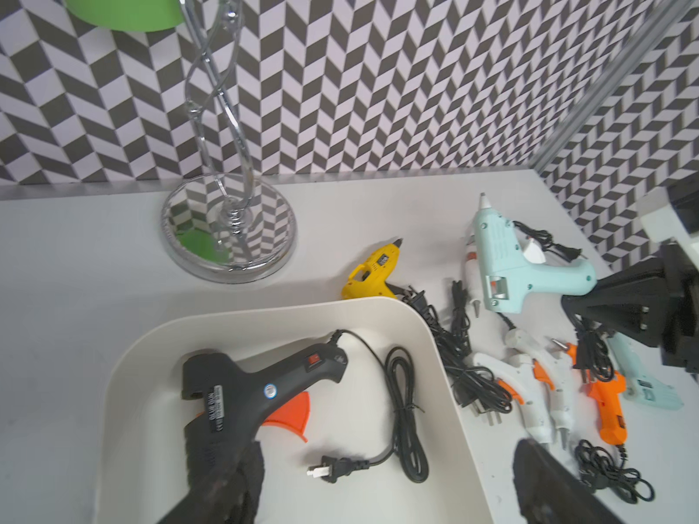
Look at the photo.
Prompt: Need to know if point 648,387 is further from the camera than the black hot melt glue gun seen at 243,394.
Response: Yes.

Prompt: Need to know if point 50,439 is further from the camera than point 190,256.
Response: No.

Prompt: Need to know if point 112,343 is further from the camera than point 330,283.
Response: No.

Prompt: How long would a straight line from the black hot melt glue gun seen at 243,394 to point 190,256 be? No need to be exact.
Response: Measured in 3D, the distance from the black hot melt glue gun seen at 243,394 to point 190,256 is 17 cm.

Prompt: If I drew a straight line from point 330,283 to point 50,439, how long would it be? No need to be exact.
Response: The estimated distance from point 50,439 to point 330,283 is 28 cm.

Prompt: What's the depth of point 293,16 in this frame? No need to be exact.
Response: Point 293,16 is at a depth of 33 cm.

